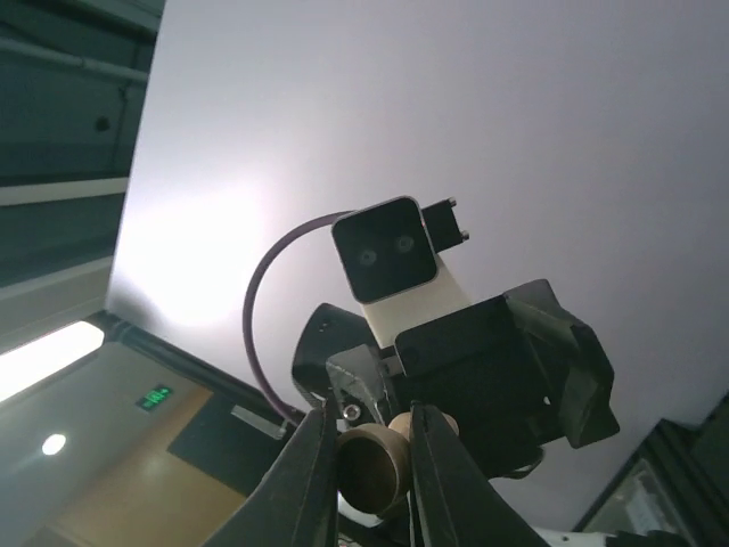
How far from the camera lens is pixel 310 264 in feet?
2.35

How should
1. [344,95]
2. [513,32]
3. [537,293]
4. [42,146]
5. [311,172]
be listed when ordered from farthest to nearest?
[42,146] > [311,172] > [344,95] > [513,32] > [537,293]

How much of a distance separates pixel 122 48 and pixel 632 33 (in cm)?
270.6

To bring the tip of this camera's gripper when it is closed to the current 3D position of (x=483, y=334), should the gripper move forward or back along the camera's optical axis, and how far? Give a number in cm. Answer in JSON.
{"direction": "forward", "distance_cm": 9.9}

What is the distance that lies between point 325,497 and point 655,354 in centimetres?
71.9

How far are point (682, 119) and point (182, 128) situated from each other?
0.71 metres

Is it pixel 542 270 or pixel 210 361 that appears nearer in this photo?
pixel 542 270

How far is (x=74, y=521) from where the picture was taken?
189.7cm

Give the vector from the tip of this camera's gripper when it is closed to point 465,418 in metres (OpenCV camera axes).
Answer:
(0.042, 0.028, 0.095)

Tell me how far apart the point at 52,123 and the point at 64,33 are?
0.43 m

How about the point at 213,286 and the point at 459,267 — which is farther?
the point at 213,286

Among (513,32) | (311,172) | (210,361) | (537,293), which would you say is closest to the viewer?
(537,293)

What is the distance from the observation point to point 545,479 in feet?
2.41

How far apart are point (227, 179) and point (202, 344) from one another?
0.31 metres

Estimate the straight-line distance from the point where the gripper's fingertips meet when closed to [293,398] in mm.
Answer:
731

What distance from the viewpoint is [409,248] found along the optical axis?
0.21m

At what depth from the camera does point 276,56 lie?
2.121ft

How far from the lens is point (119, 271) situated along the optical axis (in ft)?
2.68

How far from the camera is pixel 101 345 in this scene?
83.0 cm

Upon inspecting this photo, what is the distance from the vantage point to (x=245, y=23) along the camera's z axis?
64.3cm

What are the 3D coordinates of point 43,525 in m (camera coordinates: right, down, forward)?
(-1.334, 1.059, 1.862)

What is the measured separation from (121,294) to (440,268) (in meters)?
0.79

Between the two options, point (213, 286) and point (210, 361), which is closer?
point (213, 286)

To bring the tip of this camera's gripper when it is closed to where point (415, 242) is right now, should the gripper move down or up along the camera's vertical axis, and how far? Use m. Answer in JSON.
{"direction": "up", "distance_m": 0.049}

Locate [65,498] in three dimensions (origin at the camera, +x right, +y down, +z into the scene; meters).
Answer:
(-1.304, 0.990, 1.951)

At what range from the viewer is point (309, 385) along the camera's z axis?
293 millimetres

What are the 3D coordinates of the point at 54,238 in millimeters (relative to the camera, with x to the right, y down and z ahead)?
(-1733, -205, 2500)
